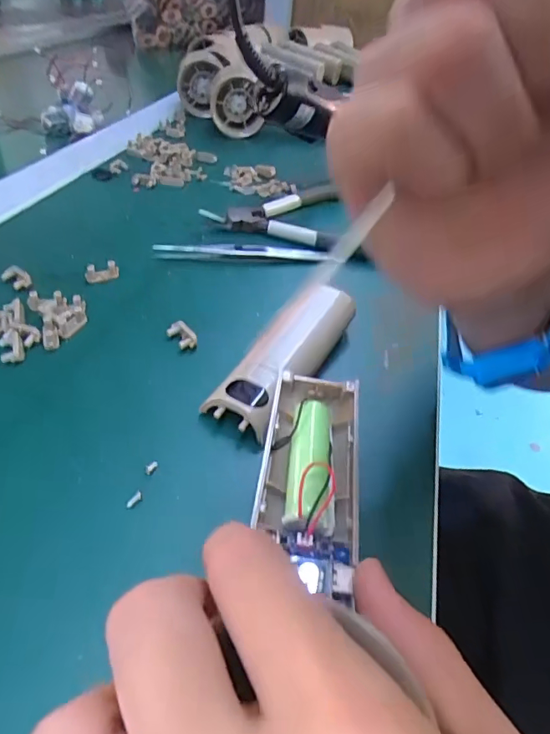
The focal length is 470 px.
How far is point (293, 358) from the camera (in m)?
0.23
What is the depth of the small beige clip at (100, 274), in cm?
28.6
